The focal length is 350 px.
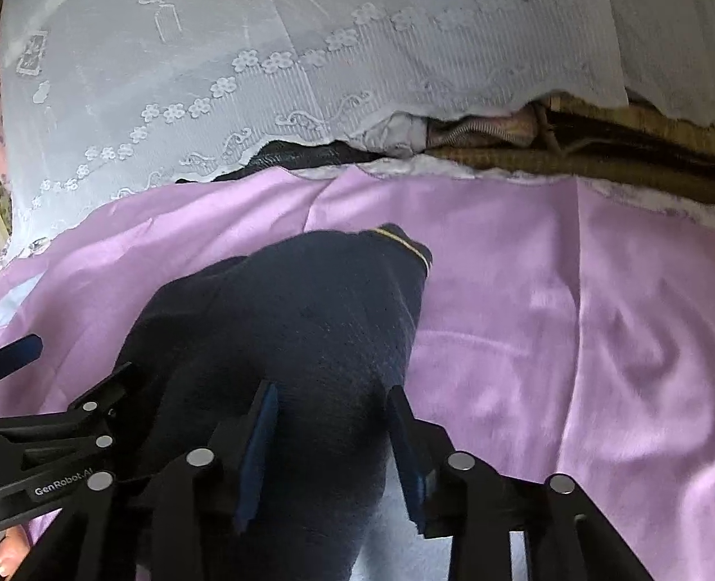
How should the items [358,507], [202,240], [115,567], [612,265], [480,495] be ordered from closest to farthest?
[115,567] < [480,495] < [358,507] < [612,265] < [202,240]

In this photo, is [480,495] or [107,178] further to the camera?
[107,178]

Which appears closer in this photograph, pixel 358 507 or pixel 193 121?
pixel 358 507

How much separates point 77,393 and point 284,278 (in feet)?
0.623

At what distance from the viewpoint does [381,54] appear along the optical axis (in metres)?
0.403

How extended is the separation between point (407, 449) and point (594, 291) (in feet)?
0.620

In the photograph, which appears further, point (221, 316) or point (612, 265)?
point (612, 265)

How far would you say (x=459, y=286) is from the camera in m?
0.229

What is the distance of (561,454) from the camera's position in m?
0.124

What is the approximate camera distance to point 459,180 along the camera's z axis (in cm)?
31.6

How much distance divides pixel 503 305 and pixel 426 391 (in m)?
0.083

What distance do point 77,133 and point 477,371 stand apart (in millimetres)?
897

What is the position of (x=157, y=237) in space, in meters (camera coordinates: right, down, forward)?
(-0.248, -0.070, 0.378)

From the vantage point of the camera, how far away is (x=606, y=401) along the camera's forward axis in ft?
0.450

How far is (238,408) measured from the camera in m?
0.112

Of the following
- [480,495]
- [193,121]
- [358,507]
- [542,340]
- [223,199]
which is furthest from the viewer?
[193,121]

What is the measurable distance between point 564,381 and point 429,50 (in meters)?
0.426

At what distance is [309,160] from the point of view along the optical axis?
53.5 cm

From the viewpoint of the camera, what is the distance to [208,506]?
57 mm

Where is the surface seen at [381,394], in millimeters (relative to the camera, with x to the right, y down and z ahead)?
(9, 38, 123)

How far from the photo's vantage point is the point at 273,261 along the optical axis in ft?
0.576

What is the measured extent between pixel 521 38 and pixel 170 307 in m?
0.477

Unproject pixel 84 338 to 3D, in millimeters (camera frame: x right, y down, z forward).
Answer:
(-243, 40, 236)
